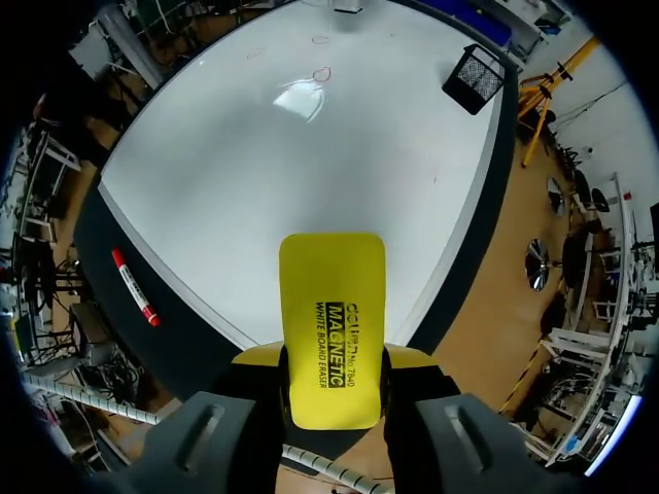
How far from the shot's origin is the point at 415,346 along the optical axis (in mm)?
219

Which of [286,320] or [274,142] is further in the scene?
[274,142]

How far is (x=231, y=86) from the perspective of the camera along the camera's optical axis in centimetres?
23.4

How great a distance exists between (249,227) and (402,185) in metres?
0.17

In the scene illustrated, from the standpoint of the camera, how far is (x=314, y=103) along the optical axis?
0.23 meters

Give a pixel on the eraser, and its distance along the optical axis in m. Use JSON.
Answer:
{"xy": [334, 329], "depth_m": 0.090}

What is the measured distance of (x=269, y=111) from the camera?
231 millimetres

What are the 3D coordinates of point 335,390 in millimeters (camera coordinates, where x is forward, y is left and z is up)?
(85, 0, -64)

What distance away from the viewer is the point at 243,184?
221 mm

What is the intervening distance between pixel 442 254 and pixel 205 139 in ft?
1.09

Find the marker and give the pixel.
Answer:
(135, 287)

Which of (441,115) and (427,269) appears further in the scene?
(441,115)

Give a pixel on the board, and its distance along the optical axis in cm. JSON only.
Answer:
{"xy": [256, 153], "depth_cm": 22.5}

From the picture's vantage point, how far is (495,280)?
9.26 inches

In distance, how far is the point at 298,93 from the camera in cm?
23.5

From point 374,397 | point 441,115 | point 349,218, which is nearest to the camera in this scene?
point 374,397

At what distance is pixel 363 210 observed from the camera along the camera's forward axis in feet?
0.73

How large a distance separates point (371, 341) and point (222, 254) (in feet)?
0.62

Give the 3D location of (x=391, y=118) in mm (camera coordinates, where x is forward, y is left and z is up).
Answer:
(237, -74, 173)
